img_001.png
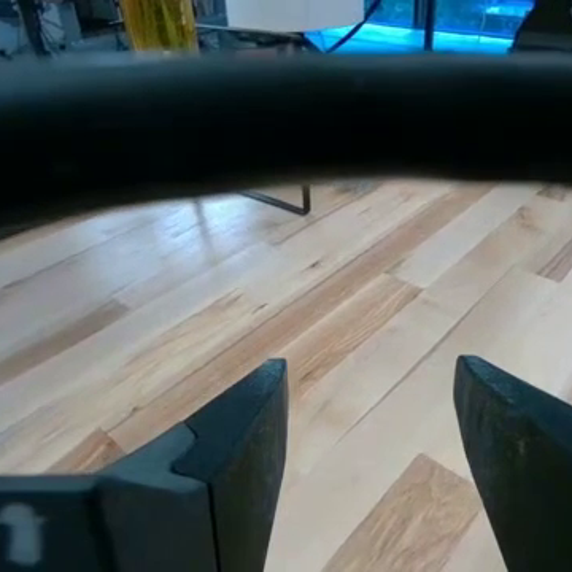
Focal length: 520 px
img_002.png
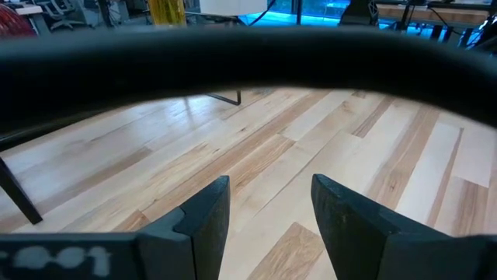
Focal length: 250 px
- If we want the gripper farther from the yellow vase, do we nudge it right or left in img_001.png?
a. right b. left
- a
